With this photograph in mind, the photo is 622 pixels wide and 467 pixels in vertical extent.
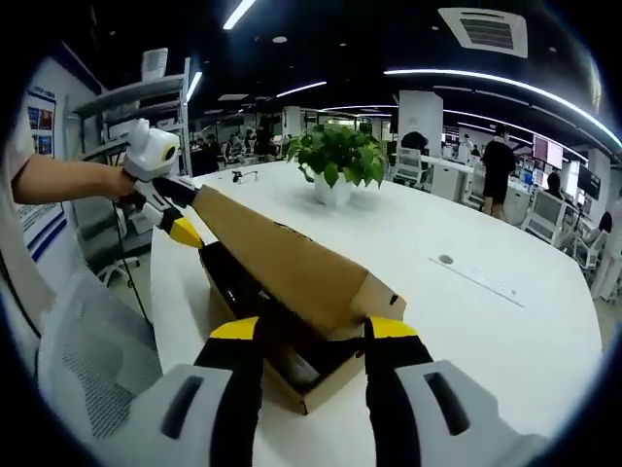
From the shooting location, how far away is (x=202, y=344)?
239mm

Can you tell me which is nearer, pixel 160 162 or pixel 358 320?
pixel 358 320

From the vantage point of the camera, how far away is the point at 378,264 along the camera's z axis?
42.7cm

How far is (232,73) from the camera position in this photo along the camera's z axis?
3517mm

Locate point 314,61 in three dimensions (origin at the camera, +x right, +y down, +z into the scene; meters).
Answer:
(0.058, -3.612, 3.295)

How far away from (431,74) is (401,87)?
53.21 inches

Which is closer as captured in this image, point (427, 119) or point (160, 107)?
point (160, 107)

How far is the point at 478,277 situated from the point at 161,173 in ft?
2.138

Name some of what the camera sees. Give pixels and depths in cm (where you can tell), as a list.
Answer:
- lid (283, 258)
- grey mesh chair (86, 360)
- potted green plant (338, 156): 62.2 cm

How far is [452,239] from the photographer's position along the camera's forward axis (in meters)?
0.509

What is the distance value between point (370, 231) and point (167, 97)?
3.339 m

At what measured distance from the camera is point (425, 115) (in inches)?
165.58

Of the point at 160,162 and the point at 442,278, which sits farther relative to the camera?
the point at 442,278

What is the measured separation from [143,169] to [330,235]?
0.453 m

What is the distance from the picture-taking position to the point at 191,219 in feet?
2.148

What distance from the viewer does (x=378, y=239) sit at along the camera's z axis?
0.521 m

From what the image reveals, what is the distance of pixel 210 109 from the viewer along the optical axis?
16.937 feet

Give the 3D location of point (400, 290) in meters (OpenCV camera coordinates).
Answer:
(0.168, 0.113, 0.348)
